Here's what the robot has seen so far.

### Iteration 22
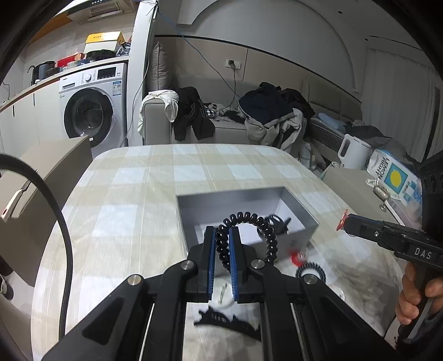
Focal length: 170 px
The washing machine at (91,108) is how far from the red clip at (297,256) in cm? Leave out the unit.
151.1

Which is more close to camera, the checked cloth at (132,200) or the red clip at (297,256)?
red clip

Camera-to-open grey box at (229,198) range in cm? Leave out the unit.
25.5


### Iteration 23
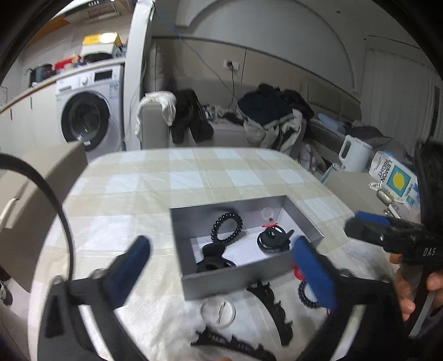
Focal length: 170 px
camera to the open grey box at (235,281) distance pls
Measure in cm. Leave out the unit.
16.4


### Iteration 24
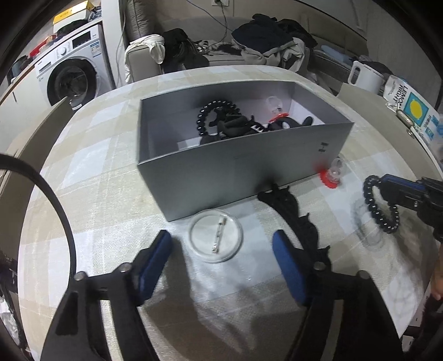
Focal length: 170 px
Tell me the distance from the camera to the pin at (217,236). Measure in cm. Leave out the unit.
12.1

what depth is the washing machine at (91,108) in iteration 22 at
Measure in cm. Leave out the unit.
92.5

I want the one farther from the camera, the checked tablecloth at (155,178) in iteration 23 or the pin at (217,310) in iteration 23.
checked tablecloth


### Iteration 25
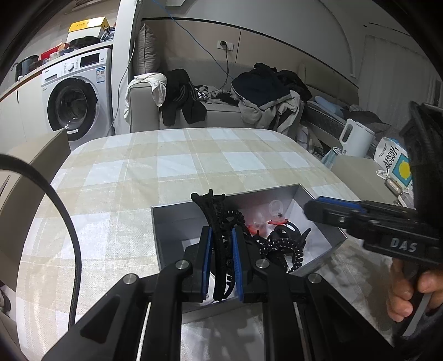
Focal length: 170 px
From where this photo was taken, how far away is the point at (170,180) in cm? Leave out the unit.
28.0

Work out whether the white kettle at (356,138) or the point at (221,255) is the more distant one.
white kettle at (356,138)

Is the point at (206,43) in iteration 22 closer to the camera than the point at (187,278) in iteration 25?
no

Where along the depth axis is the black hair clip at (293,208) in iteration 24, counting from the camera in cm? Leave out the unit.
12.8

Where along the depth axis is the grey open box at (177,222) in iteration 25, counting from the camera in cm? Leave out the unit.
16.7

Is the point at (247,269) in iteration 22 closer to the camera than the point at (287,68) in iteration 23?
yes

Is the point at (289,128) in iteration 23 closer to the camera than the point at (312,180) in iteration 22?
no

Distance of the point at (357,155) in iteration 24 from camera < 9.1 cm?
no

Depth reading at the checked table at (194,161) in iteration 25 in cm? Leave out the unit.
33.5

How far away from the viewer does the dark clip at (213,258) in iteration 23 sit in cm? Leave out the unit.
18.1

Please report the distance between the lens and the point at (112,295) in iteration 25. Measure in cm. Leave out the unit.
5.2

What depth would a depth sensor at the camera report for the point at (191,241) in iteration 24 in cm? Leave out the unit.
11.9

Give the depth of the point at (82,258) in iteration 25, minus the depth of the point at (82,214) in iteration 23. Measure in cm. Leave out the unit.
-9.5

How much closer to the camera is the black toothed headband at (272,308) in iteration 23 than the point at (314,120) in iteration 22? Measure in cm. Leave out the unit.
168.9

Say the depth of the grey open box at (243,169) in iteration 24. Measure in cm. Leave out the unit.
11.2

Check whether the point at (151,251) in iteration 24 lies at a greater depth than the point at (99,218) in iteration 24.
no

